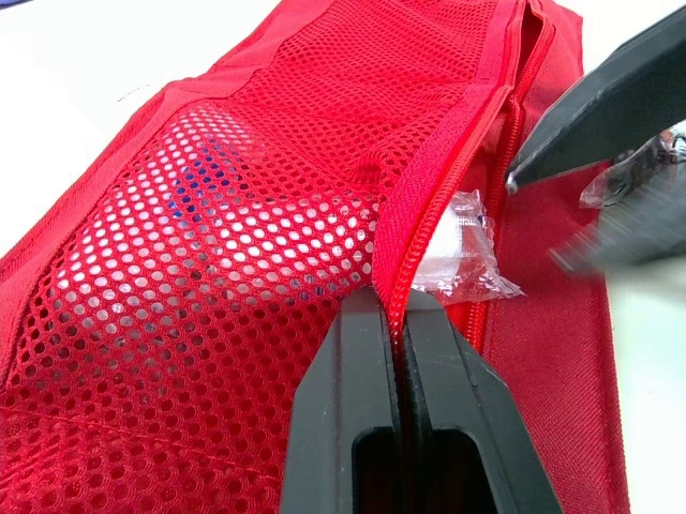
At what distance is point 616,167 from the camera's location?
0.147 meters

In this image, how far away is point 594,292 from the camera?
0.129 m

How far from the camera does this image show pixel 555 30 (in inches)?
8.02

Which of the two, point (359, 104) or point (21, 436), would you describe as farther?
point (359, 104)

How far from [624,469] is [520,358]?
0.112ft

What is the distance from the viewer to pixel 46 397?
0.094 metres

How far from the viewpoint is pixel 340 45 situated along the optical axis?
7.42 inches

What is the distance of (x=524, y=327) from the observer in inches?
4.81

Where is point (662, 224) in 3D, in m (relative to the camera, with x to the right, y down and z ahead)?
(0.074, -0.008, 0.096)

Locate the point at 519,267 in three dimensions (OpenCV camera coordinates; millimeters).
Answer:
(55, 3, 133)

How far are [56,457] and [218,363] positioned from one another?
0.120ft

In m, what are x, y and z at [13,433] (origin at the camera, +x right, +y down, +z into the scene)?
(-0.073, 0.038, 0.091)

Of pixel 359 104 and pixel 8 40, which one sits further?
pixel 8 40

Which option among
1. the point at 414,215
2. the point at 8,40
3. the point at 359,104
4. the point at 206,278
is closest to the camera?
the point at 414,215

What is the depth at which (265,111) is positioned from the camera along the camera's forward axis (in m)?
0.159

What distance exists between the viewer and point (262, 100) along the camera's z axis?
0.165 meters

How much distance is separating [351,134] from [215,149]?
0.150 feet

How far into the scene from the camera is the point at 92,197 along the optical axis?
13.1 centimetres

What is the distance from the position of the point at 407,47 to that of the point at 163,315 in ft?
0.497

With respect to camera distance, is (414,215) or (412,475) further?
(414,215)

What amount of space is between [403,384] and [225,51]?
0.215 m

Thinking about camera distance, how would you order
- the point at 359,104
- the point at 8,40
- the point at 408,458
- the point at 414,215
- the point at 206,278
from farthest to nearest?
the point at 8,40 > the point at 359,104 > the point at 206,278 > the point at 414,215 > the point at 408,458

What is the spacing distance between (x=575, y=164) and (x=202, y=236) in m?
0.106
